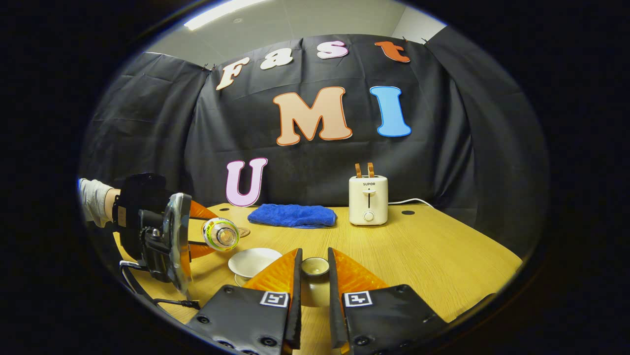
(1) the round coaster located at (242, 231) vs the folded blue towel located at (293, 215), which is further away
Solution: the folded blue towel
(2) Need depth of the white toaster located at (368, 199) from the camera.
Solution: 464 millimeters
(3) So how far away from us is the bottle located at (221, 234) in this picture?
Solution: 215 millimeters
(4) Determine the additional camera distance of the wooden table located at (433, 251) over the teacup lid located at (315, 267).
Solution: 123 millimeters
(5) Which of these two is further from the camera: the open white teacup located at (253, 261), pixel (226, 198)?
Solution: pixel (226, 198)
